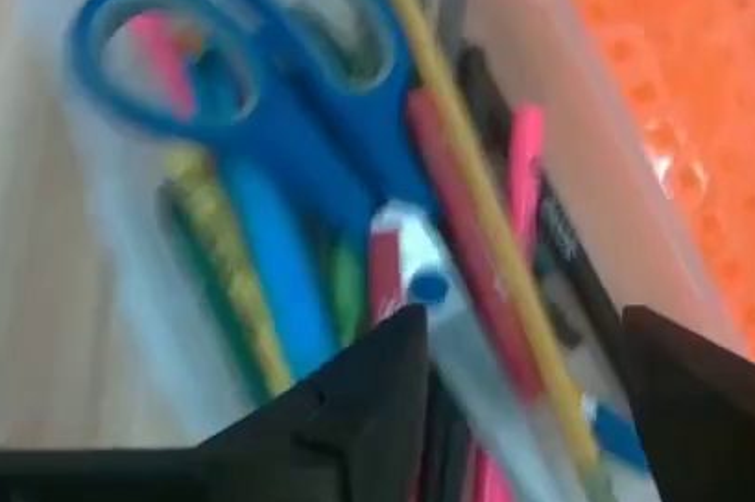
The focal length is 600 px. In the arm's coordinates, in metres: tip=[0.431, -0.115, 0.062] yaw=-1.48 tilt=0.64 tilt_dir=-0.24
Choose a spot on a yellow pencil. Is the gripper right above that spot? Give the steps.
Yellow pencil: at (563, 390)
Going straight down, the gripper lands at: (467, 341)
Error right in the image ≈ 0.024 m
Error up in the image ≈ -0.012 m
Image right, in the arm's axes = (cos(yaw), sin(yaw)) = (cos(-1.48), sin(-1.48)) = (0.091, -0.996)
Image up, in the arm's axes = (-sin(yaw), cos(yaw)) = (0.996, 0.091)
Move = error right × image right + error up × image up = 0.024 × (0.091, -0.996) + (-0.012) × (0.996, 0.091) = (-0.010, -0.025) m
New position = tip + move = (0.431, -0.115) + (-0.010, -0.025) = (0.421, -0.140) m
Distance to move = √((-0.010)² + (-0.025)²) = 0.027 m
Lined up (within 0.02 m)? 0.027 ≥ 0.02, so no
